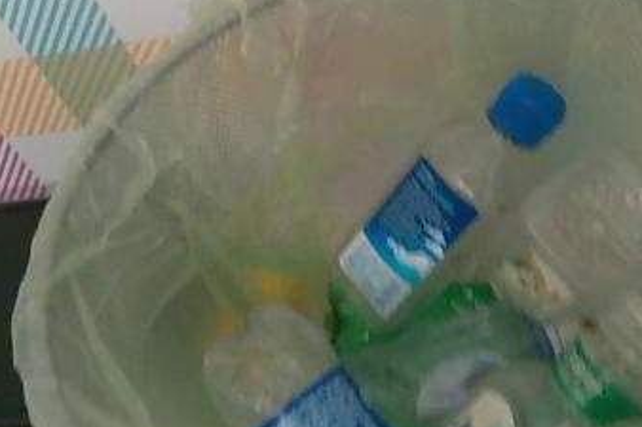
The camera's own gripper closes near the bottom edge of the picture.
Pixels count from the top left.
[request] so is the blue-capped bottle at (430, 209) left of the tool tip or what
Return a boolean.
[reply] False
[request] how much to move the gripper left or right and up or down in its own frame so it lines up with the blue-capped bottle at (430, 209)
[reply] You'd move 2.1 inches right and 4.6 inches down.
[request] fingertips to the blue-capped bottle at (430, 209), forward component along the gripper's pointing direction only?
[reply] 9.6 inches in the pointing direction.
